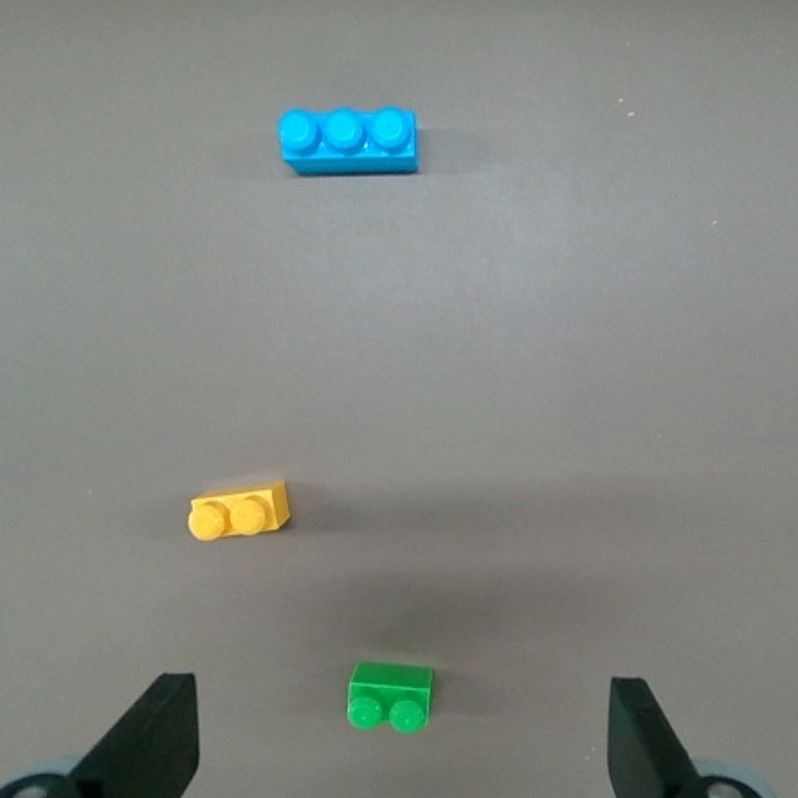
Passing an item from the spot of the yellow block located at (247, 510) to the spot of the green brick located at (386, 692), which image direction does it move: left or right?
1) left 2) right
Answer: 2) right
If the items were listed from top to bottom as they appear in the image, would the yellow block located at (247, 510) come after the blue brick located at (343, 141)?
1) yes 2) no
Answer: 1) yes
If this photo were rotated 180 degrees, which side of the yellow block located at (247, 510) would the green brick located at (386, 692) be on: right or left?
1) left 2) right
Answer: 1) left
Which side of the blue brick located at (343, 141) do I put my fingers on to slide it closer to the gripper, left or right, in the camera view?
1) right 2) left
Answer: 2) left
